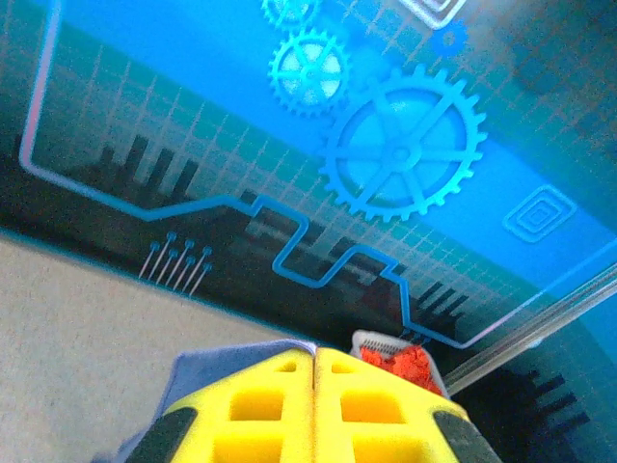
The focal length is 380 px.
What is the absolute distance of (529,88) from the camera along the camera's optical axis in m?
0.58

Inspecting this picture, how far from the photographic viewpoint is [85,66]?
52.3 centimetres

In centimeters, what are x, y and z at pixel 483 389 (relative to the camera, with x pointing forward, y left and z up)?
(100.3, -47.2, -42.6)

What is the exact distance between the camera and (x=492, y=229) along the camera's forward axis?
2.479 ft

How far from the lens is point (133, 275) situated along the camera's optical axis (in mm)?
762

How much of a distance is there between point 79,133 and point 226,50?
0.881ft

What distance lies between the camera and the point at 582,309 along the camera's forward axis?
0.86m

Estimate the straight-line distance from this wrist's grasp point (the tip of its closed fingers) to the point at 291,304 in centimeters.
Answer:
77.6

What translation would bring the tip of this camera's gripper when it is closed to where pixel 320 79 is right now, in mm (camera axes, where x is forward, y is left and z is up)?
(465, -17, 260)

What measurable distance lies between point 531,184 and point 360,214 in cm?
32.3

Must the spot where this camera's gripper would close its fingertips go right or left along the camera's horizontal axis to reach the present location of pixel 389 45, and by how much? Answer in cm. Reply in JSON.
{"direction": "right", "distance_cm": 11.5}

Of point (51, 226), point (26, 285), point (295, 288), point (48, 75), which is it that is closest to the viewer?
point (48, 75)

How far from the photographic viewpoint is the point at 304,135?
0.61 metres

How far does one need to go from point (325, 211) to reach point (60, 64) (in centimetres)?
46.7

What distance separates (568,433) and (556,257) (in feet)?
1.25

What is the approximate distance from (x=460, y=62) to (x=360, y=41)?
0.15 m

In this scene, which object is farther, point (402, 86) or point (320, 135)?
point (320, 135)

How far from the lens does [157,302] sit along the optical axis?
74.7cm

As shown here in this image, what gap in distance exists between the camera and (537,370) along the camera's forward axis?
2.963 ft

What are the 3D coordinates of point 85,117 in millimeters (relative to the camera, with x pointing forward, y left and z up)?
(566, 340, 173)

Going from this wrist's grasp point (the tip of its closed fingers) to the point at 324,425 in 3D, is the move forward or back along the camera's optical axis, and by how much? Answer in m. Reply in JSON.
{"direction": "back", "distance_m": 0.035}

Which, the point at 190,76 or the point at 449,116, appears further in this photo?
the point at 449,116

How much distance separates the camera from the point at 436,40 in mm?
532

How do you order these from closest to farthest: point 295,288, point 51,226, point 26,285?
point 26,285 < point 51,226 < point 295,288

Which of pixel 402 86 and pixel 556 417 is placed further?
pixel 556 417

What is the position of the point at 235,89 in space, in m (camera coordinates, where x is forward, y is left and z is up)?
(0.558, 0.109, 0.211)

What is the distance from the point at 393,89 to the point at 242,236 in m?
0.38
